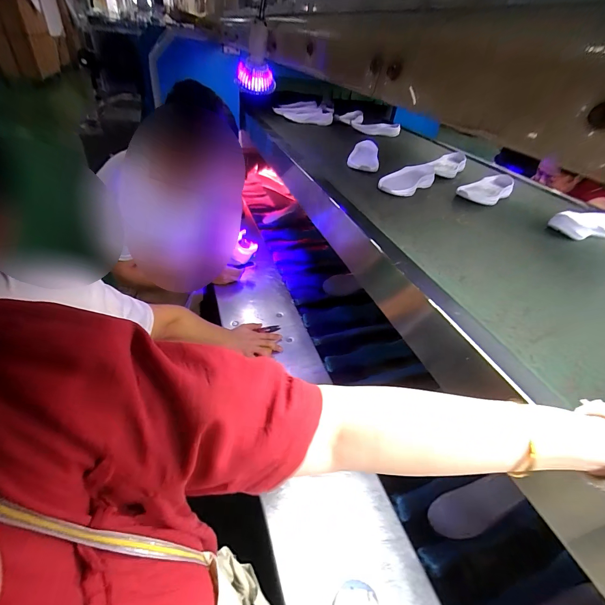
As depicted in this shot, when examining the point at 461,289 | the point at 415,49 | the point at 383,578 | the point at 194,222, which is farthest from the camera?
the point at 194,222

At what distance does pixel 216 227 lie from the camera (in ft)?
3.520

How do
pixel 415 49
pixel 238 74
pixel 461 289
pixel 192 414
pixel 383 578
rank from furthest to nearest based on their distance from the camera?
pixel 238 74, pixel 383 578, pixel 461 289, pixel 415 49, pixel 192 414

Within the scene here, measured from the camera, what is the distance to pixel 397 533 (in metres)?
0.604

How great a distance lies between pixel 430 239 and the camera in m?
0.627

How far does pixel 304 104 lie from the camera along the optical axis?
161.1cm

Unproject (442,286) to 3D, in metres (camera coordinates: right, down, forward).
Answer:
(0.216, -0.025, 0.487)

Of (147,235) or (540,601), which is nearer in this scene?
(540,601)

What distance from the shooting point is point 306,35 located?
0.493 meters

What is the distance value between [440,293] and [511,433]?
25.2cm

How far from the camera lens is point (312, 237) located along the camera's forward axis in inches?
62.28

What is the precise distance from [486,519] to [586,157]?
134.0cm

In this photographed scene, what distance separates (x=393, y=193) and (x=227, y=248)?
1.974 ft

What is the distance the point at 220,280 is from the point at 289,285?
27.8 centimetres

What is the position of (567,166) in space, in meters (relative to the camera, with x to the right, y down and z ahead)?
(1.080, -0.556, 1.262)

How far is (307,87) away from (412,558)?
5.758 ft

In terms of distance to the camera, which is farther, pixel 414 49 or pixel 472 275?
pixel 472 275

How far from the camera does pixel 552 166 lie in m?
1.288

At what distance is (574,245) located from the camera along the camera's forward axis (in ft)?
2.313

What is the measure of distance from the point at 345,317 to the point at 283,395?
914 mm

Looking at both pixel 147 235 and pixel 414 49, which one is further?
pixel 147 235

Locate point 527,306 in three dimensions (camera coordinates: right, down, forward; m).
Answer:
(0.338, 0.006, 0.474)

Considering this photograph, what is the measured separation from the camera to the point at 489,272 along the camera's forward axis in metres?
0.536
